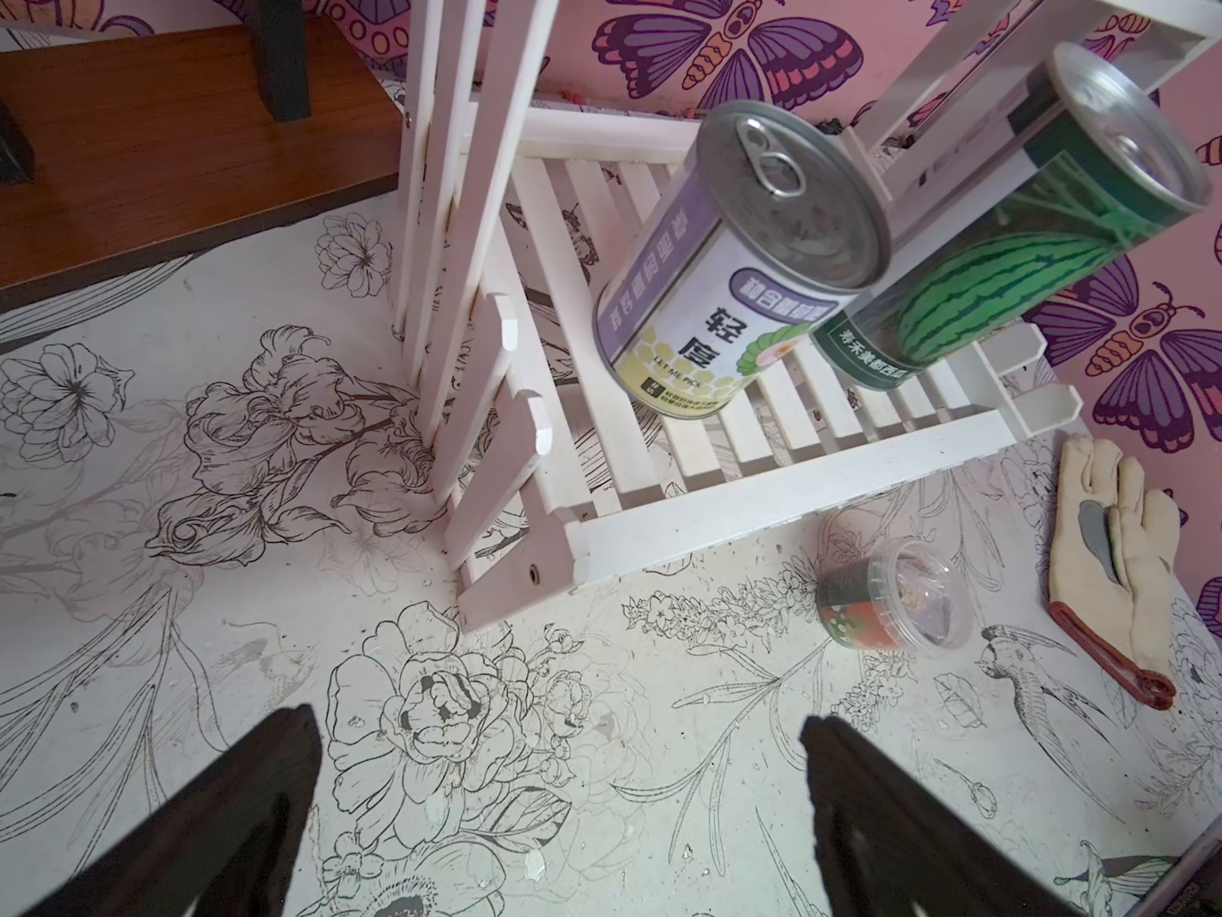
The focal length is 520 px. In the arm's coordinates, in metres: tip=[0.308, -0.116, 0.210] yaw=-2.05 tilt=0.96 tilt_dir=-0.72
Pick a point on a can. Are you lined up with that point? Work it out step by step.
Can: pixel (764, 240)
Spot straight below the gripper: (437, 724)
Gap right in the picture ~ 0.059 m
Gap up in the picture ~ 0.122 m
Picture right, in the arm's axes = (cos(yaw), sin(yaw)) = (cos(-2.05), sin(-2.05)) = (-0.461, -0.887)
Picture up, in the arm's axes = (-sin(yaw), cos(yaw)) = (0.887, -0.461)
Move = gap right * picture right + gap up * picture up = 0.059 * (-0.461, -0.887) + 0.122 * (0.887, -0.461) = (0.081, -0.109) m
New position = tip + move = (0.308, -0.116) + (0.081, -0.109) = (0.389, -0.225) m
Distance to move = sqrt(0.081**2 + (-0.109)**2) = 0.136 m
Lined up (within 0.02 m)? 0.136 >= 0.02, so no
